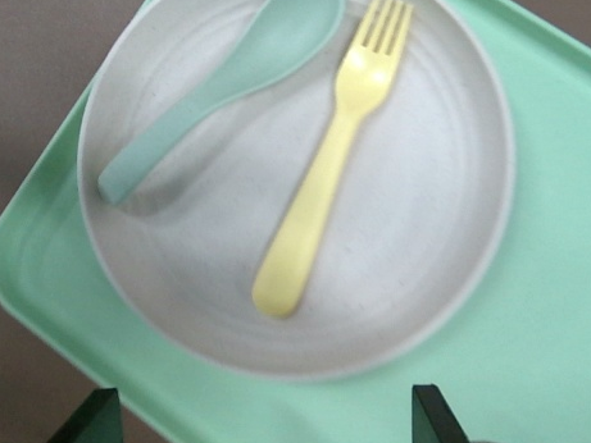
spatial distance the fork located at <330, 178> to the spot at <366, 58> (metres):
0.060
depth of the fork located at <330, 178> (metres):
0.242
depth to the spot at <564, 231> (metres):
0.234
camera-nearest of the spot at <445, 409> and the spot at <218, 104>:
spot at <445, 409>
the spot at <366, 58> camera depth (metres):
0.235
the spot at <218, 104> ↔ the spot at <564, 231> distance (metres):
0.178
